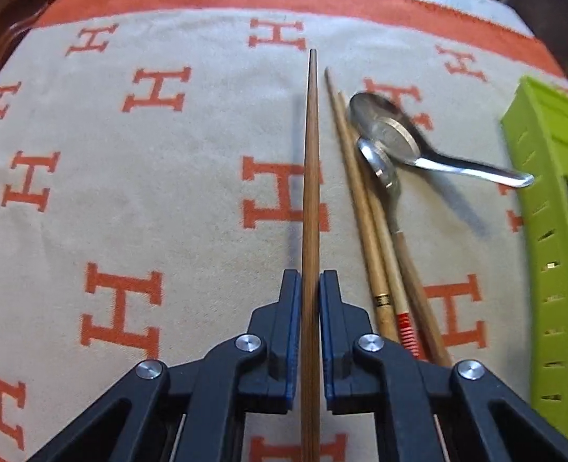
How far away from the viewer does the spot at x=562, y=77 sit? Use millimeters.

about 268 mm

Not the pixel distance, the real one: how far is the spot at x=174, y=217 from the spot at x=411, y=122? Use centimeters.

about 15.9 cm

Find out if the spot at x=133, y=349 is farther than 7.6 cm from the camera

yes

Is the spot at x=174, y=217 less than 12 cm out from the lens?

no

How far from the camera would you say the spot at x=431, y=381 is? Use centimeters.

about 6.9 cm

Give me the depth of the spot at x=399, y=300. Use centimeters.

about 15.5 cm

